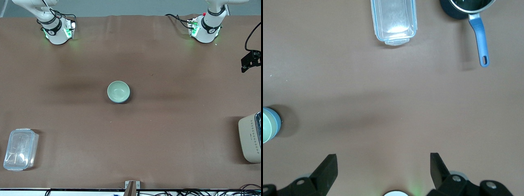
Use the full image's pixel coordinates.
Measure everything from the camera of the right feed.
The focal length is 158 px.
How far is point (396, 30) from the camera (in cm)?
52.0
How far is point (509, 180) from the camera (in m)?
0.71
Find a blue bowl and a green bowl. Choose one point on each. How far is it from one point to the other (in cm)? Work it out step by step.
Blue bowl: pixel (277, 119), depth ≈ 58.2 cm
Green bowl: pixel (266, 125), depth ≈ 55.0 cm
Difference in the image plane ≈ 2.4 cm
Depth difference = 58.2 − 55.0 = 3.2 cm
Distance = √(difference in the image plane² + depth difference²) = √(2.4² + 3.2²) = 4.0 cm
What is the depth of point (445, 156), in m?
0.68
